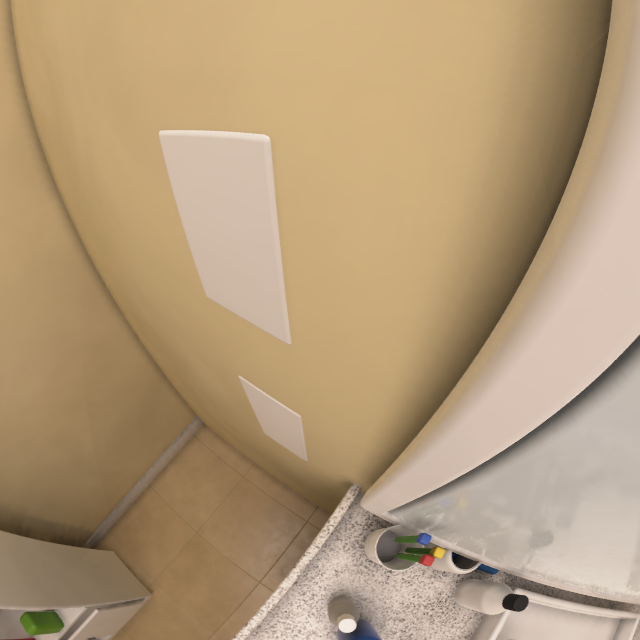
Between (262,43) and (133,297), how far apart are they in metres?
0.653

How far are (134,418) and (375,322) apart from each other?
4.319 feet

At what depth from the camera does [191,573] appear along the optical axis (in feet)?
3.387

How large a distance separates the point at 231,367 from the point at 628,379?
47.5 cm

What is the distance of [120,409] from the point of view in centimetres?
102.5

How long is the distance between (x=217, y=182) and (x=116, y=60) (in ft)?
0.560

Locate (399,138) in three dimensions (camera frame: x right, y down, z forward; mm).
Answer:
(34, -78, 111)

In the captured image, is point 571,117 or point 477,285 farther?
point 477,285

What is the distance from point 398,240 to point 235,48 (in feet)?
0.458

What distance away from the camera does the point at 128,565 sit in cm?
99.6

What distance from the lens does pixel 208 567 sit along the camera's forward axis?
106.6 cm

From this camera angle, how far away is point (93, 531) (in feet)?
3.327

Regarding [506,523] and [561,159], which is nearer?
[561,159]

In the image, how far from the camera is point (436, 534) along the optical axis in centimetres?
36.5

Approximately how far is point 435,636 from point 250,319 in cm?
71.5

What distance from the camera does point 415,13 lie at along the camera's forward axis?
6.8 centimetres

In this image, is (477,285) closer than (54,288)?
Yes

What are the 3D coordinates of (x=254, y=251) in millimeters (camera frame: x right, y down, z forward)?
(-49, -52, 222)

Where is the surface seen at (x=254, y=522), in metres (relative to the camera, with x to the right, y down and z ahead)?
(-0.321, 0.994, 1.244)

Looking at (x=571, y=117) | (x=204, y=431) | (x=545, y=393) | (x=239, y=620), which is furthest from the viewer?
(x=204, y=431)

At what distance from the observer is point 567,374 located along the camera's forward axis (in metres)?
0.085

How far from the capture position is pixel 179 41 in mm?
121

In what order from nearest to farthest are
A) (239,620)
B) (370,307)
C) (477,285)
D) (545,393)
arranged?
(545,393) → (477,285) → (370,307) → (239,620)
